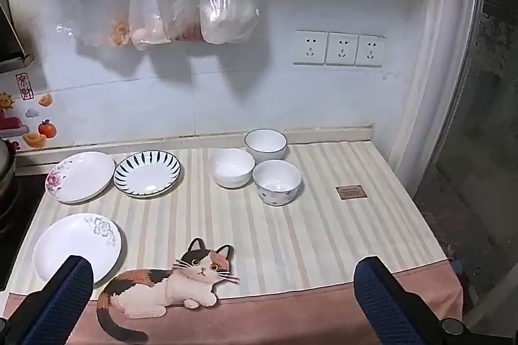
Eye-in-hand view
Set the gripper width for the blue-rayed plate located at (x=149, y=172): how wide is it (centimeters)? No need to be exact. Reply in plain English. 19 centimetres wide.
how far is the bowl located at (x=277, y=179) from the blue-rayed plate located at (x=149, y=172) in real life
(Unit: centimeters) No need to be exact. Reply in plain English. Roughly 35 centimetres.
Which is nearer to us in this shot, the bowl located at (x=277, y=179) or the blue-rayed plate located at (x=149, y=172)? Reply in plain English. The bowl is closest.
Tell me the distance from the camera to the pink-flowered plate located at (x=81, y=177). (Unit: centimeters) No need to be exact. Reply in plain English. It's roughly 84 centimetres from the lens.
